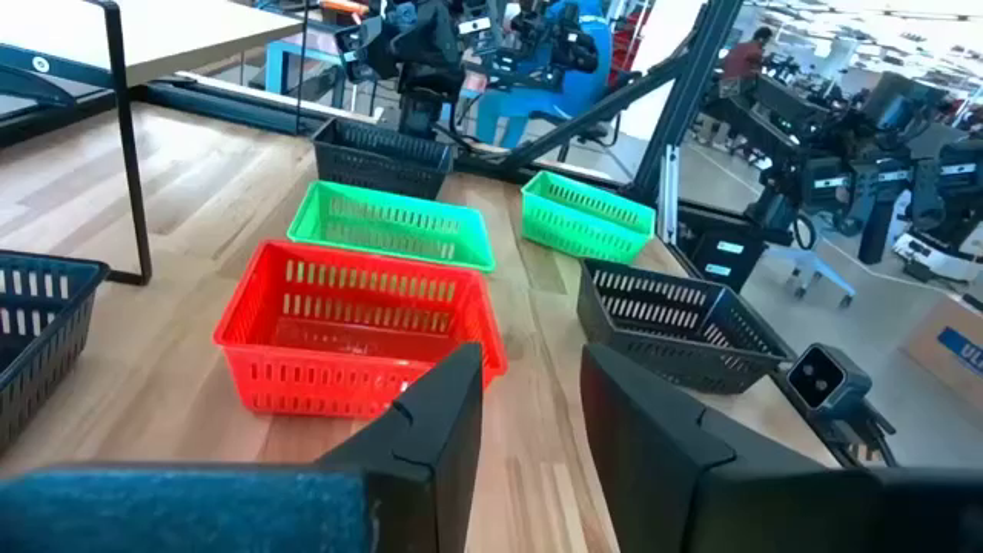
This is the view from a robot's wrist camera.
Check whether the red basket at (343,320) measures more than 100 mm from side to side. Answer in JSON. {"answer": true}
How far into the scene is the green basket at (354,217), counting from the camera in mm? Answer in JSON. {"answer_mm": 480}
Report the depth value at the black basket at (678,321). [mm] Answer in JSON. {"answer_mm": 488}
